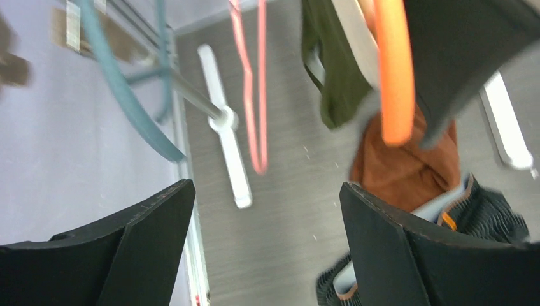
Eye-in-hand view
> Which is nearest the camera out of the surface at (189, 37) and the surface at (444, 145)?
surface at (444, 145)
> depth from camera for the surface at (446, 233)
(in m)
0.078
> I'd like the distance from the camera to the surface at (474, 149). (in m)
0.464
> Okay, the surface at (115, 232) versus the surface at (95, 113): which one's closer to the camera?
surface at (115, 232)
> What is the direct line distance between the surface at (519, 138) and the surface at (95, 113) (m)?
0.691
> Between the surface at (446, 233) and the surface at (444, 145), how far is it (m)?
0.424
